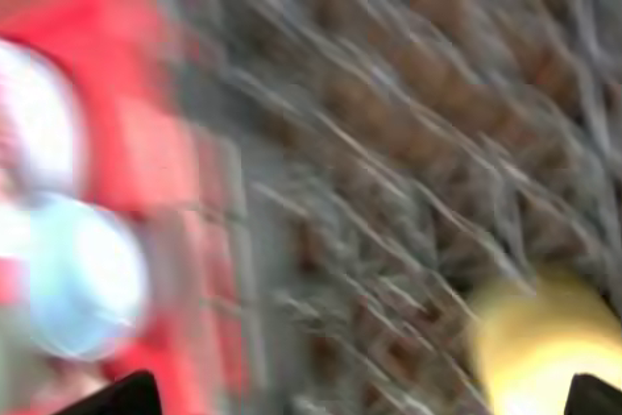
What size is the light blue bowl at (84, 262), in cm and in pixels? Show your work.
Actual size: about 11.6 cm
Opposite edges: (81, 360), (91, 207)
Size in the image = sqrt((91 - 81)^2 + (360 - 207)^2) = 153 px
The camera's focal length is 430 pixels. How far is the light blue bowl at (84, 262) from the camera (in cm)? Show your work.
Depth = focal length * actual size / size in the image = 430 * 11.6 / 153 = 32.6 cm
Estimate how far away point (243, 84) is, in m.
0.274
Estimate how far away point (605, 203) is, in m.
0.228
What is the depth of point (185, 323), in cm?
32.0
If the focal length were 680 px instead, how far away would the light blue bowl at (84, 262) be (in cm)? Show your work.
Depth = focal length * actual size / size in the image = 680 * 11.6 / 153 = 51.6 cm
